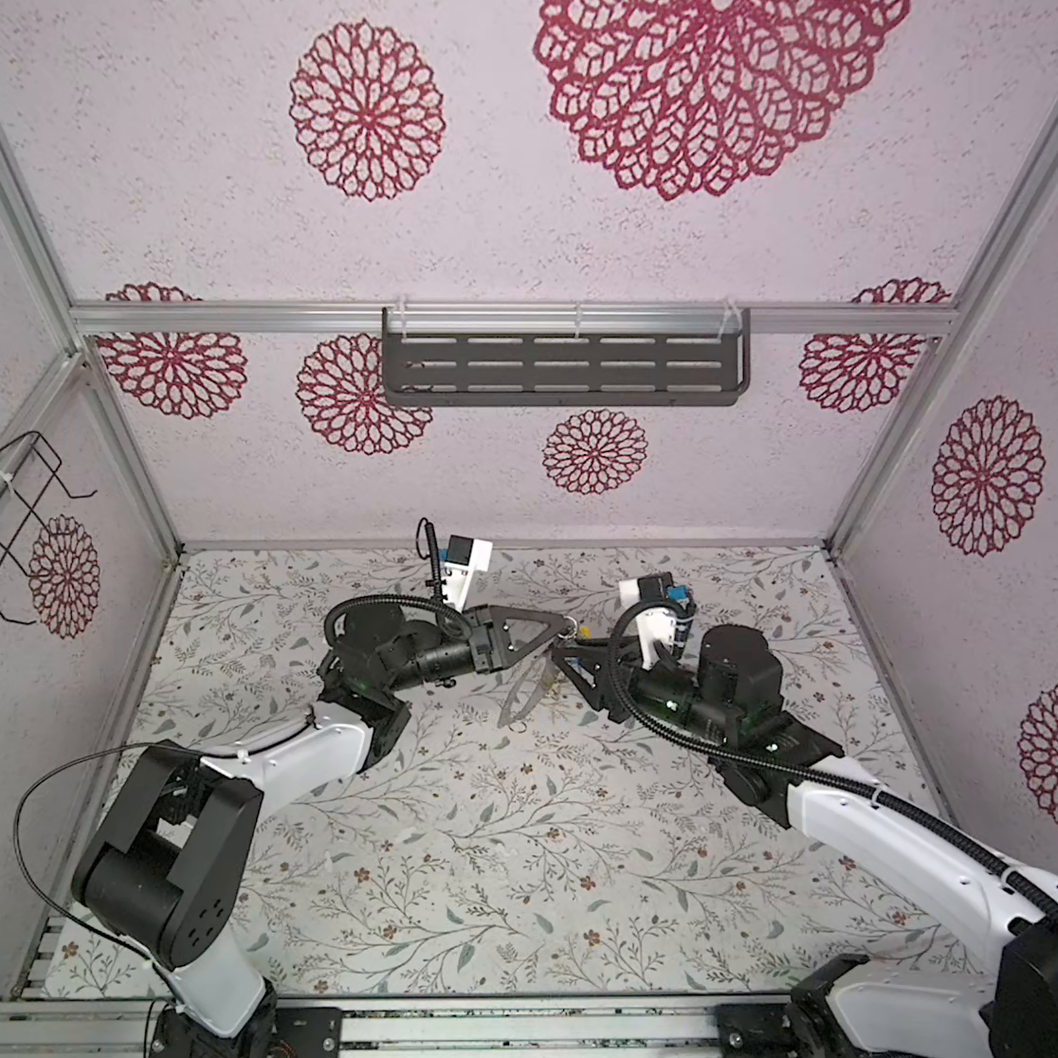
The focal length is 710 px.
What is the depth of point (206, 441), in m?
1.113
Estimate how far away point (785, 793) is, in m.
0.580
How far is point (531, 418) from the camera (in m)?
1.098
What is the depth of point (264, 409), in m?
1.072
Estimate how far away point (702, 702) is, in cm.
66.6
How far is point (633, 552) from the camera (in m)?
1.238
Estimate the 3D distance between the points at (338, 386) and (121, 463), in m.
0.373
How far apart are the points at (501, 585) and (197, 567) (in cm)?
52.3
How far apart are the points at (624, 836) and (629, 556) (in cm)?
51.0
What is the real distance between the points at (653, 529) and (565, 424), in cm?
28.6
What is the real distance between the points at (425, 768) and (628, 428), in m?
0.611
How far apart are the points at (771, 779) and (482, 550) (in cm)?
34.5
